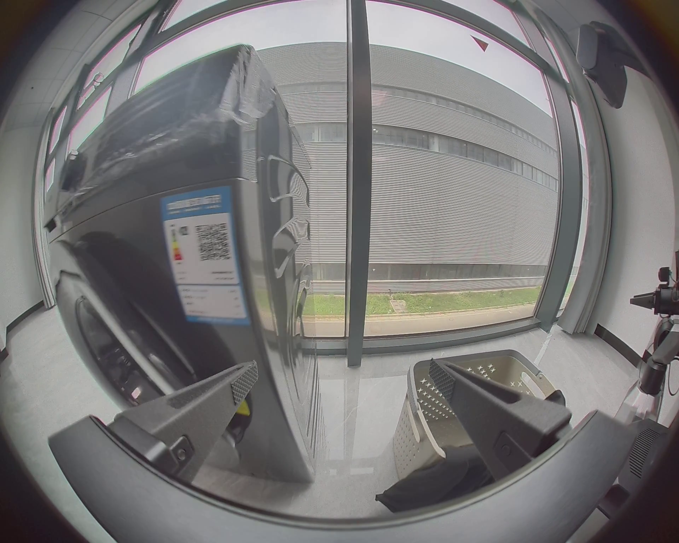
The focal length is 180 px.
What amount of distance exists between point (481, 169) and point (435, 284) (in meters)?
0.62

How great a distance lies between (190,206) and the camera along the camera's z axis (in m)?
0.10

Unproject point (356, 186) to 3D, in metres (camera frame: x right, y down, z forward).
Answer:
(0.057, -0.278, 0.571)

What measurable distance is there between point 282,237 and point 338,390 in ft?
2.37

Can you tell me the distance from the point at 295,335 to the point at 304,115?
2.645 feet

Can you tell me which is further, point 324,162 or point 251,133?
point 324,162

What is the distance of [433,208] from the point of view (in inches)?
29.34

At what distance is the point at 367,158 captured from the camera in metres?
0.56

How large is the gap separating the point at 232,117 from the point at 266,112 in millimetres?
54

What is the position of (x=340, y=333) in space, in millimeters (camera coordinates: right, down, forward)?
(7, 323, 917)

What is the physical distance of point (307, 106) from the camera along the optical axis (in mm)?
589

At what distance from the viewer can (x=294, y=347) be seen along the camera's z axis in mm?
258

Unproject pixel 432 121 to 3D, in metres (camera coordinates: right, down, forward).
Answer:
(0.403, -0.647, 0.602)

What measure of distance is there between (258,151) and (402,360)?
0.98 m

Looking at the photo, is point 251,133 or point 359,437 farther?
point 359,437

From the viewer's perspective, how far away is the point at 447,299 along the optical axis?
35.24 inches

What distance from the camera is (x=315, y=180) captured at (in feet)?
2.24

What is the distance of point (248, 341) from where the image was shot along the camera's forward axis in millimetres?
145

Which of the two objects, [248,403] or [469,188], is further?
[469,188]

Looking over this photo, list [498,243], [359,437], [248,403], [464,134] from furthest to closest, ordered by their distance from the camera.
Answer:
[498,243] → [464,134] → [359,437] → [248,403]

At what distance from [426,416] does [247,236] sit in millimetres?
717

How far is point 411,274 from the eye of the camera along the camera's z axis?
84.4 cm

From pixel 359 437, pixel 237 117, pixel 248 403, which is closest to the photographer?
pixel 237 117
